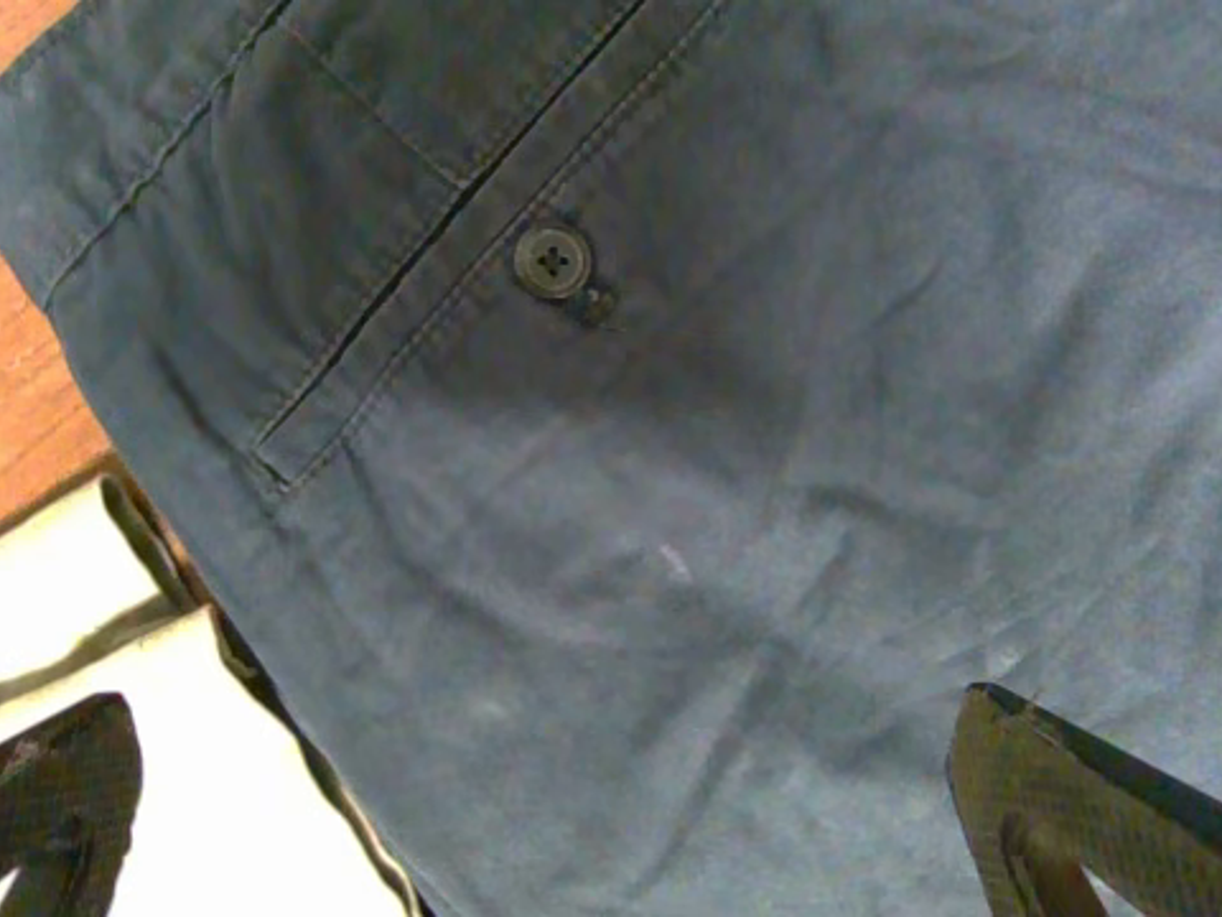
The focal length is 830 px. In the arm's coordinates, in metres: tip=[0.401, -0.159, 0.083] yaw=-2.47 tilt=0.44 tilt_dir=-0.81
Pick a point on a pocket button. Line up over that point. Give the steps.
Pocket button: pixel (546, 258)
Going straight down, the gripper lands at: (553, 631)
Offset right in the image ~ -0.002 m
Offset up in the image ~ 0.074 m
Image right, in the arm's axes = (cos(yaw), sin(yaw)) = (cos(-2.47), sin(-2.47)) = (-0.783, -0.622)
Image up, in the arm's axes = (-sin(yaw), cos(yaw)) = (0.622, -0.783)
Move = offset right * image right + offset up * image up = -0.002 * (-0.783, -0.622) + 0.074 * (0.622, -0.783) = (0.048, -0.057) m
New position = tip + move = (0.401, -0.159) + (0.048, -0.057) = (0.449, -0.216) m
Distance to move = sqrt(0.048**2 + (-0.057)**2) = 0.075 m
Lined up already (within 0.02 m)? 0.075 >= 0.02, so no
